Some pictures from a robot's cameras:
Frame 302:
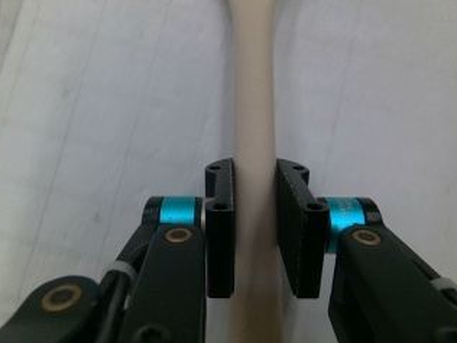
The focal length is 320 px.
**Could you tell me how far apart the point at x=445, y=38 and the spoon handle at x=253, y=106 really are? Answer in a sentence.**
The distance separating the point at x=445, y=38 and the spoon handle at x=253, y=106 is roughly 89 mm.

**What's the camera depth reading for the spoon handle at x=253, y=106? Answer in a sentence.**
The distance from the camera to the spoon handle at x=253, y=106 is 91 mm.

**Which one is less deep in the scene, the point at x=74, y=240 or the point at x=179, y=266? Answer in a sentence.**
In this photo, of the point at x=74, y=240 and the point at x=179, y=266, the one closer to the camera is the point at x=179, y=266.

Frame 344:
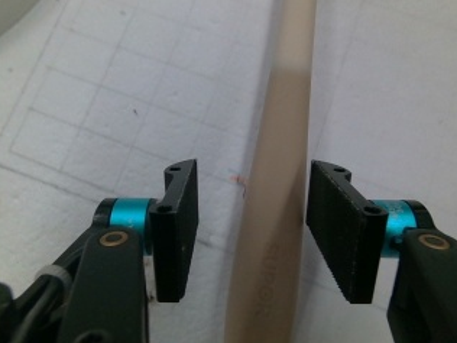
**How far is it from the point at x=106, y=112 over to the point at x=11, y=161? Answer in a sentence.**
The point at x=106, y=112 and the point at x=11, y=161 are 44 mm apart.

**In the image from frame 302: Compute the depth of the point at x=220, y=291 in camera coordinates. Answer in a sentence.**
As far as I can tell, the point at x=220, y=291 is 77 mm from the camera.

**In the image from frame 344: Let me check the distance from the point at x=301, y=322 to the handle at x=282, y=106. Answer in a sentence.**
The point at x=301, y=322 and the handle at x=282, y=106 sit about 81 mm from each other.

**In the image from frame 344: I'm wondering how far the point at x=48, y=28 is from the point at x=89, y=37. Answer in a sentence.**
The vector from the point at x=89, y=37 to the point at x=48, y=28 has a length of 19 mm.

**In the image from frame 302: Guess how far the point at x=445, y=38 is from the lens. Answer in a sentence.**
The point at x=445, y=38 appears at a camera distance of 122 mm.

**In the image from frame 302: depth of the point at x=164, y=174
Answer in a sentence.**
From the lens, the point at x=164, y=174 is about 114 mm away.

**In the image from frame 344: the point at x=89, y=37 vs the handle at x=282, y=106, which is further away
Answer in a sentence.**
Out of the point at x=89, y=37 and the handle at x=282, y=106, the one further from the camera is the point at x=89, y=37.

